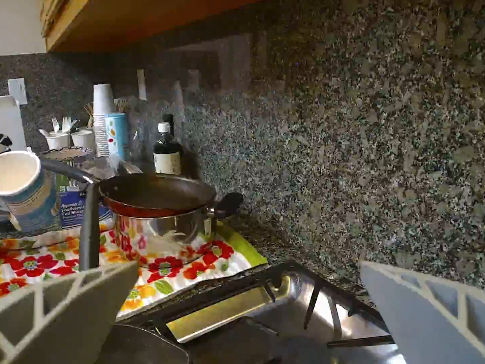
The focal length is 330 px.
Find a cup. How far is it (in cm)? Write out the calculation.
Location: (14, 177)
Endpoints: (4, 206), (46, 171)
Apparent span = sqrt((46 - 4)**2 + (206 - 171)**2) = 55 px
Physical span ~ 6.5 cm
Depth = focal length * physical span / apparent span = 330 * 6.5 / 55 = 39.0 cm
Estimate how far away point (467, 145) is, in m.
0.343
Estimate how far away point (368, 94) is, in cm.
43.8
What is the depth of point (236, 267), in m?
0.562
